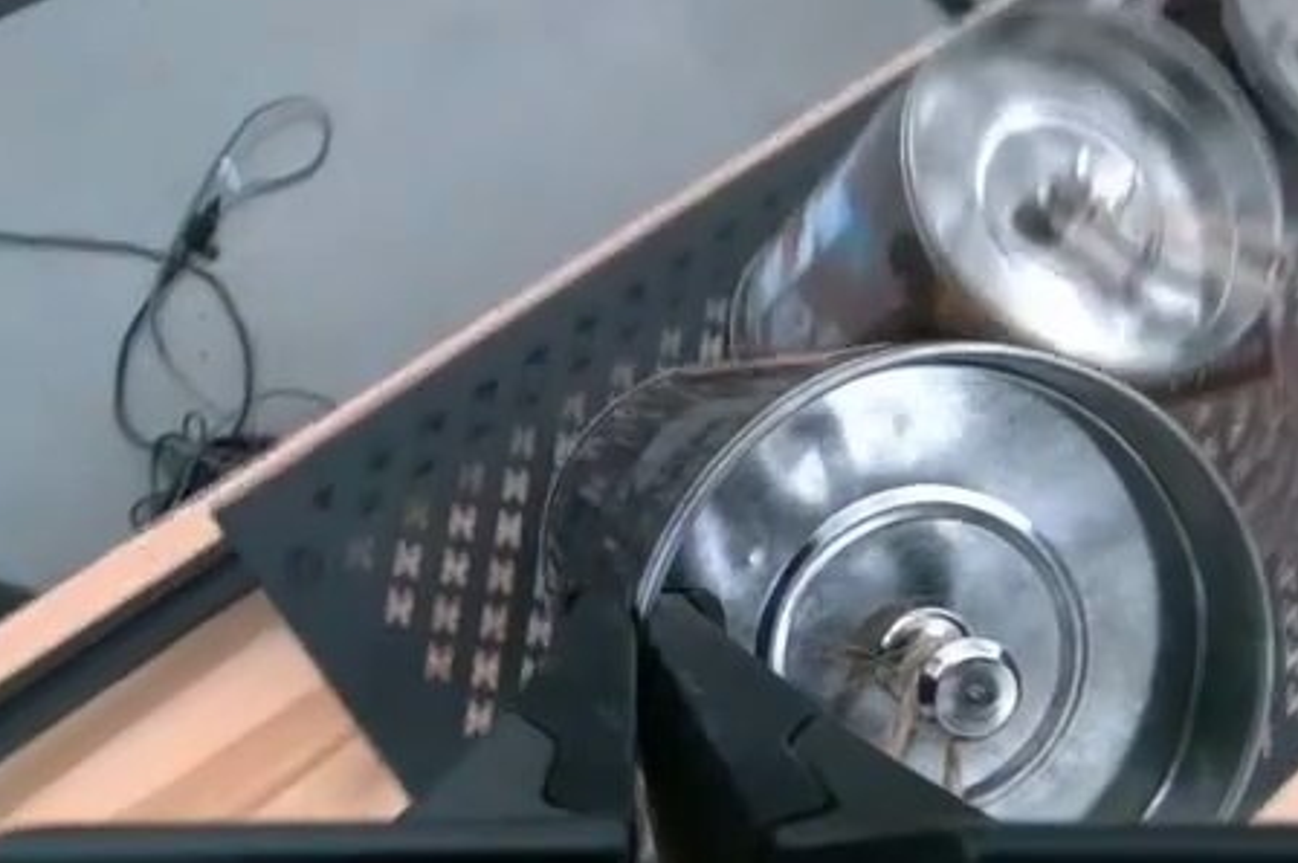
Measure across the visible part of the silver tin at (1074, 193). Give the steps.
Physical size: about 8.1 cm
Opposite edges: (832, 176), (1277, 208)
Size in the image = sqrt((1277 - 832)^2 + (208 - 176)^2) = 446 px
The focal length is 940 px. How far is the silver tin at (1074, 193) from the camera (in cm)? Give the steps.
Distance from the camera = focal length * physical size / size in the image = 940 * 8.1 / 446 = 17.1 cm
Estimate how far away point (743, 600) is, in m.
0.12
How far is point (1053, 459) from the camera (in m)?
0.12
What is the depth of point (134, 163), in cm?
122.8
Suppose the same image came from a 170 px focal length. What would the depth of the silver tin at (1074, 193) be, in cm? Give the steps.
Distance from the camera = focal length * physical size / size in the image = 170 * 8.1 / 446 = 3.1 cm
